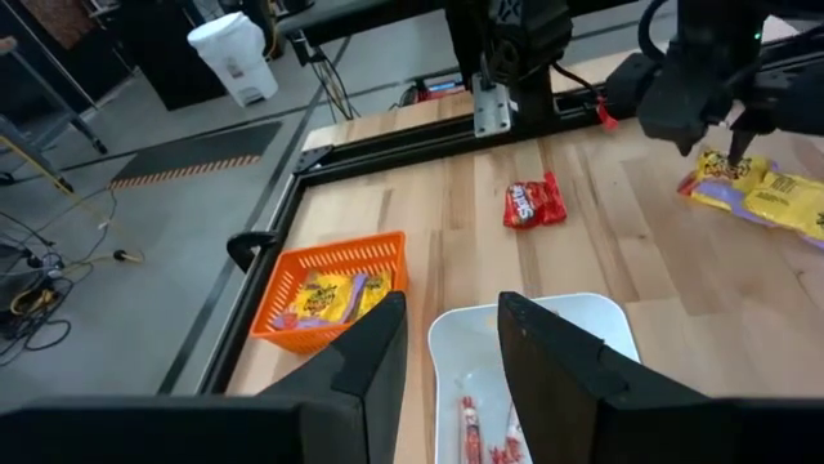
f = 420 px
**Question:** How far would the fingers have to move in a straight line to touch the shiny red candy packet seen at (533,206)? Use a full sentence.
**Answer:** Measured from the fingertips, the shiny red candy packet seen at (533,206) is 0.375 m away.

**Question:** Give the distance from the end effector fingertips to the yellow candy packet seen at (786,200). Use a full sentence.
**Answer:** The gap from the gripper tips to the yellow candy packet seen at (786,200) is around 0.422 m.

